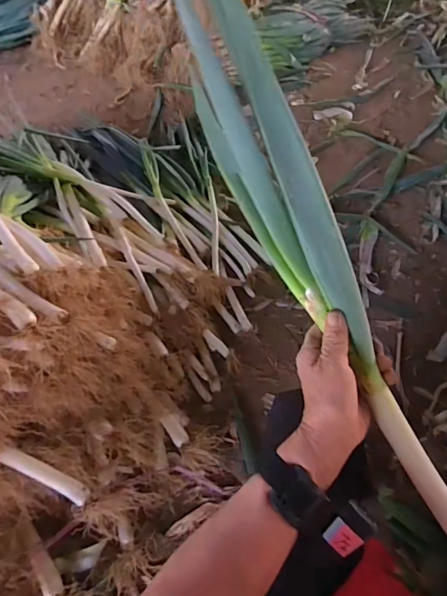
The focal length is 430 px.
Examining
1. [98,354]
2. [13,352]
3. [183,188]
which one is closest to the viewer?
[13,352]

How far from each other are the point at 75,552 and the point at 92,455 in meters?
0.164

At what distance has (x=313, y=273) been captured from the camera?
41.1cm

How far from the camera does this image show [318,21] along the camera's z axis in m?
1.657

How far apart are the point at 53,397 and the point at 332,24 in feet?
5.863

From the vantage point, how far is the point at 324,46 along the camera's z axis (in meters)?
1.701

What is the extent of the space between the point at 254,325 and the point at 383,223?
18.86 inches

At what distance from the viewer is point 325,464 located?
36.2cm

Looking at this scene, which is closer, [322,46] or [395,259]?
[395,259]

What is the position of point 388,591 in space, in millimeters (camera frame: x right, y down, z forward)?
(169, 299, 443)

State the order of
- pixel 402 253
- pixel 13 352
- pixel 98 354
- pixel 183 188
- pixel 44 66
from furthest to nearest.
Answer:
pixel 44 66 > pixel 183 188 > pixel 402 253 > pixel 98 354 > pixel 13 352

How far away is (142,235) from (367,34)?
1.438 m

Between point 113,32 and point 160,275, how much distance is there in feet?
4.285

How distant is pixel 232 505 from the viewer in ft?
1.169

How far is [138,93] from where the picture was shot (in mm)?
1743

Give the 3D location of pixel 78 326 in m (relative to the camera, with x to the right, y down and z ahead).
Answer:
(-0.226, 0.042, 0.711)

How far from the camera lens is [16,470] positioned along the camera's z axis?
0.685 meters

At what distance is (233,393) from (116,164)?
0.842 meters

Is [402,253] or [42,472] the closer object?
[42,472]

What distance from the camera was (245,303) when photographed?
1.080 m

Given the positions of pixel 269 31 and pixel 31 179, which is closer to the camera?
pixel 31 179

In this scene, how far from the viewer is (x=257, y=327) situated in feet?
3.387

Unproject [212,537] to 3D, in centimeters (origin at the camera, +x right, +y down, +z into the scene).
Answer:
(-0.7, 18.4, 34.6)
